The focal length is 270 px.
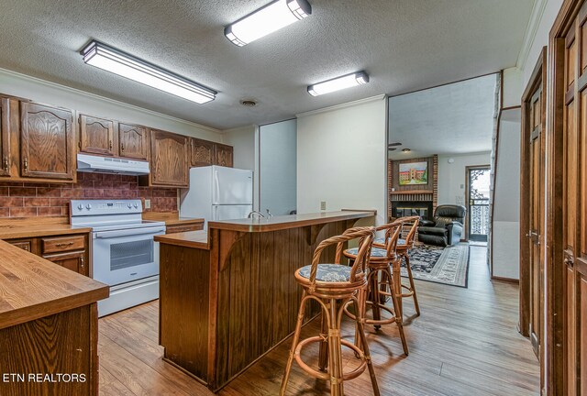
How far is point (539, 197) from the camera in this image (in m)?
1.89

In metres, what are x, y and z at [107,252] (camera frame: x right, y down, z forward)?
(-1.92, 0.56, 2.78)

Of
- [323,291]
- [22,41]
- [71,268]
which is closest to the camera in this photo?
[323,291]

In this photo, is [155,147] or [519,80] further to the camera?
[155,147]

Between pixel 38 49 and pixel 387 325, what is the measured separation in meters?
3.83

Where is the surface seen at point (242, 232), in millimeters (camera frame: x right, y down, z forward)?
(-279, 189, 1477)

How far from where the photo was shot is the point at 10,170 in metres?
2.49

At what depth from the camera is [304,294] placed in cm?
148

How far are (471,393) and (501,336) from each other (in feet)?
3.09

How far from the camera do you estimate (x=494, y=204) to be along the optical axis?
362 centimetres

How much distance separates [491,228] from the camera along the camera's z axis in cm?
379

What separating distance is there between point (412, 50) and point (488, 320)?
8.47ft

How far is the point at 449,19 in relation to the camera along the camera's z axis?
1927 mm

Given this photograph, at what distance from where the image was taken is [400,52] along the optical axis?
2.35 metres

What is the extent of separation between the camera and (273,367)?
6.12 feet

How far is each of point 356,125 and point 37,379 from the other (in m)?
3.47

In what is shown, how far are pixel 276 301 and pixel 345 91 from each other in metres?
2.42

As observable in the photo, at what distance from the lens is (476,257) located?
5.50 meters

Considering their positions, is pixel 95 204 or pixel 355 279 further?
pixel 95 204

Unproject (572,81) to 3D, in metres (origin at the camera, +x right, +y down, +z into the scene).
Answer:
(1.28, -0.54, 1.23)

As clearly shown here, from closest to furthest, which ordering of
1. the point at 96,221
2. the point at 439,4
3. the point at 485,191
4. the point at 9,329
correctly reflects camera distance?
the point at 9,329
the point at 439,4
the point at 96,221
the point at 485,191

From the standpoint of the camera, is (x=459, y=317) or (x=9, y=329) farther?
(x=459, y=317)

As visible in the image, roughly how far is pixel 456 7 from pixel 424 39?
35 cm
